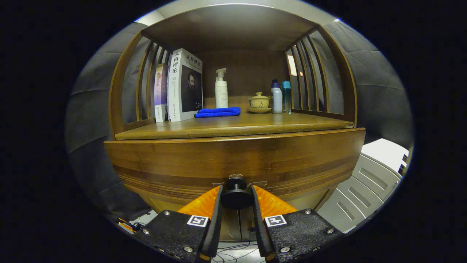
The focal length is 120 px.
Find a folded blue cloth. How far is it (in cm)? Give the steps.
Location: (217, 112)
Edge pixels: (196, 113), (240, 111)
Size in the image = sqrt((240 - 196)**2 + (113 - 111)**2) = 44 px
Physical size ~ 13.9 cm
Depth = focal length * physical size / size in the image = 120 * 13.9 / 44 = 37.9 cm
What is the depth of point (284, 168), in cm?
15.2
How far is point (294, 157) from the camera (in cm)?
14.9
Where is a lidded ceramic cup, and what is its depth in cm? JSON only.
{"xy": [259, 101], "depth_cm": 38.2}
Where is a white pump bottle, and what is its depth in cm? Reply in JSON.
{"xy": [221, 89], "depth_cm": 38.1}
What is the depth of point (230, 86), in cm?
48.1
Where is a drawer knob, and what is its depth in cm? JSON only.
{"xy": [236, 195], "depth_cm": 11.3}
